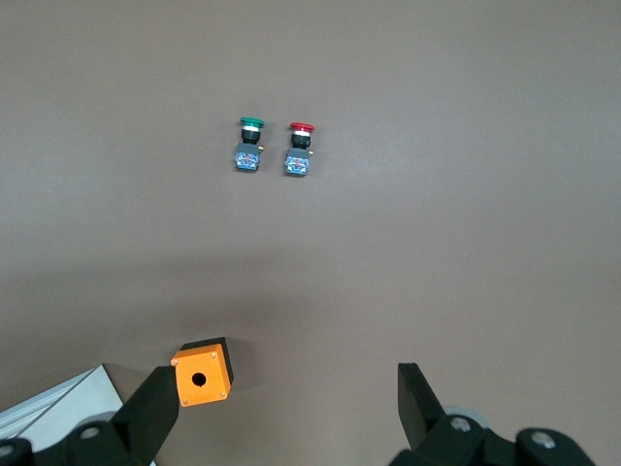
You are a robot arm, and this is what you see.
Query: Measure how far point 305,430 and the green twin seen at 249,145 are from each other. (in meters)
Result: 0.494
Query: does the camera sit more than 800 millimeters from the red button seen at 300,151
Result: no
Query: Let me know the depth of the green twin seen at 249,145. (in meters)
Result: 0.578
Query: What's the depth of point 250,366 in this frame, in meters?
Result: 0.639
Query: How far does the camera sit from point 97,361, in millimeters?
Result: 628
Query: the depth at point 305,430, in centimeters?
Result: 65.5
